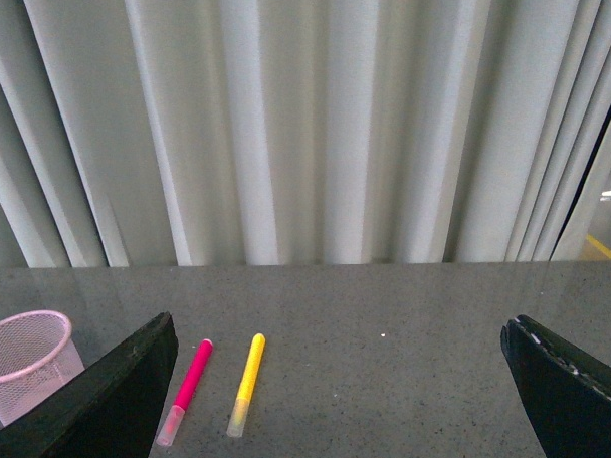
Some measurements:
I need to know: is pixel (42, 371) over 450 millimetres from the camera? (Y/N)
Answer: N
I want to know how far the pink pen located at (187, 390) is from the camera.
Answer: 418 millimetres
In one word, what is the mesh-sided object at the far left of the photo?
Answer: Basket
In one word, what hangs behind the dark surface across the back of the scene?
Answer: Curtain
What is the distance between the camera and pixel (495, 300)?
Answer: 565 millimetres
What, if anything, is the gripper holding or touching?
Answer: The gripper is not holding or touching anything.
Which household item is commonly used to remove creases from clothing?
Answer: A clothes iron
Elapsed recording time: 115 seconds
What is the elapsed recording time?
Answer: 115 seconds
